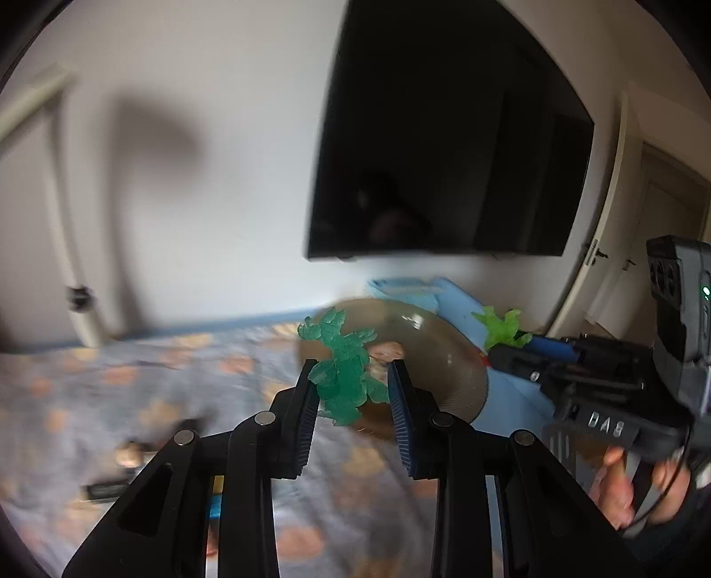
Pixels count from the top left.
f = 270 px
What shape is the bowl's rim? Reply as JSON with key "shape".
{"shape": "round"}
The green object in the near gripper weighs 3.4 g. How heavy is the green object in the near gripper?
3.4 g
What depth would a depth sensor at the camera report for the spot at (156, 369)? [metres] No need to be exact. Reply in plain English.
Approximately 0.31 m.
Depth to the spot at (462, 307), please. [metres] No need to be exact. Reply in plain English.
Somewhere near 0.53 m.
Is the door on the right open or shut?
Open
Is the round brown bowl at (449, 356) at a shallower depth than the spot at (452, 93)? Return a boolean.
false
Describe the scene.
A black gripper holds a crumpled green object in front of a brown bowl on a patterned cloth. A dark screen hangs on the pale wall behind, with a white lamp on the left. On the right, a hand holds another black gripper with something bright green at its tip.
